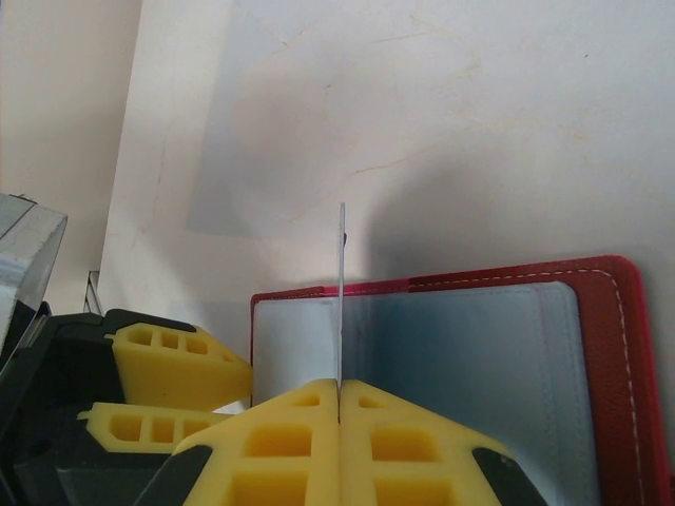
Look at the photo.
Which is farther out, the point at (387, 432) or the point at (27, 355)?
the point at (27, 355)
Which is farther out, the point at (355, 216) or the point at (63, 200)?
the point at (63, 200)
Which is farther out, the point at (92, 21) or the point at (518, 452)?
the point at (92, 21)
